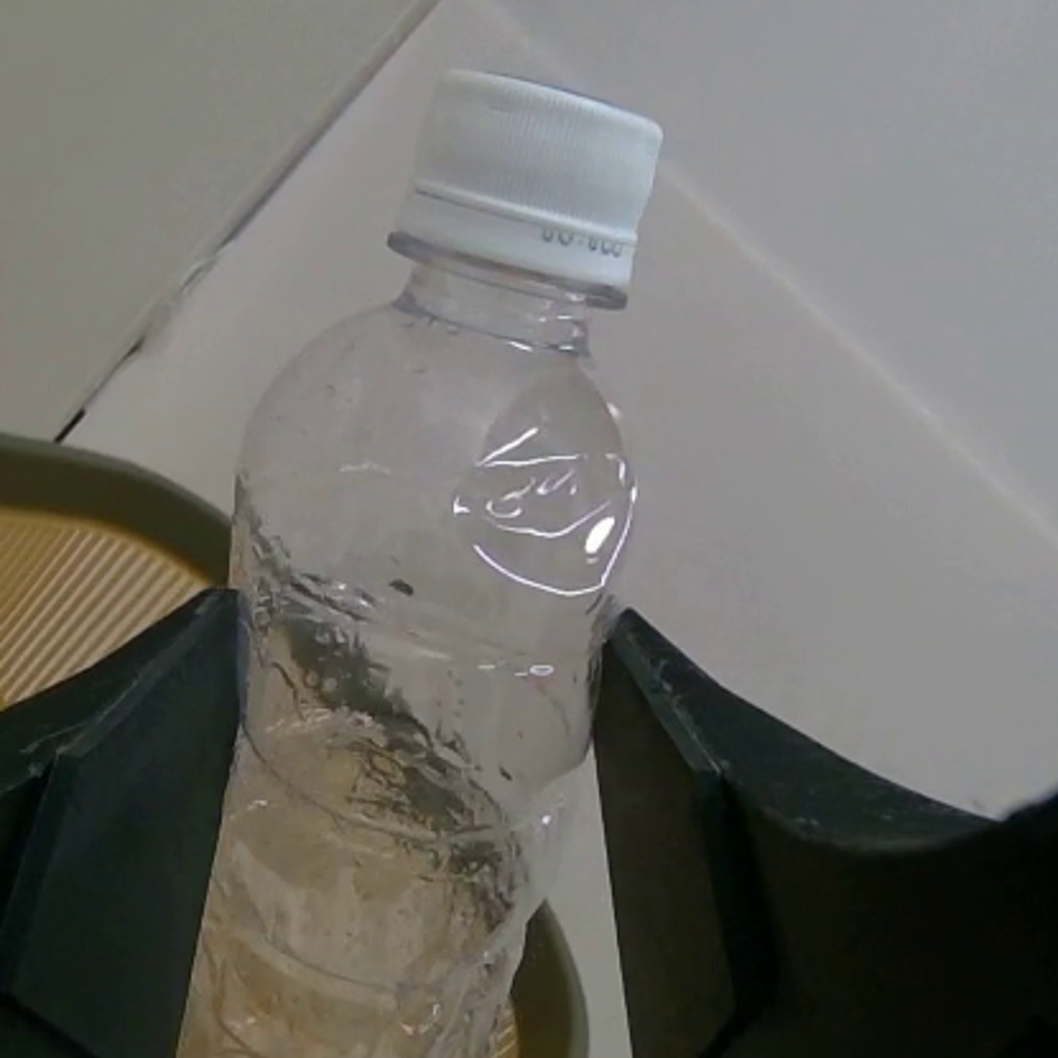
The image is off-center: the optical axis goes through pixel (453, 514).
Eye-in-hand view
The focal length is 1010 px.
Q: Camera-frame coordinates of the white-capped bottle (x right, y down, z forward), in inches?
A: -0.1, 0.0, 5.1
